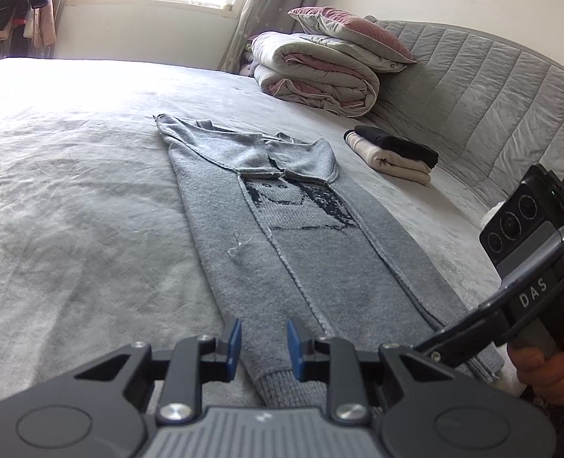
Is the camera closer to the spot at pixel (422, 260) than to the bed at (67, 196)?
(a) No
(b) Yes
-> a
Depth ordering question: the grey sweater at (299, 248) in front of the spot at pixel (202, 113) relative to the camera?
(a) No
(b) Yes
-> b
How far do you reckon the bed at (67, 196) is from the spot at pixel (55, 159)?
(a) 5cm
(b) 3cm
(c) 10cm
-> c
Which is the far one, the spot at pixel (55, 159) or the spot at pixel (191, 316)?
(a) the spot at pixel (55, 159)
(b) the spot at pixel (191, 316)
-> a
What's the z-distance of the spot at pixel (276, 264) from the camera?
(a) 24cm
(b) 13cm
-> a
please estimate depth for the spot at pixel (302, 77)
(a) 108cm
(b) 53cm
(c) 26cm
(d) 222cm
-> a
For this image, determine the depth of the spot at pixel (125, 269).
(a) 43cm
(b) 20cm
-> b
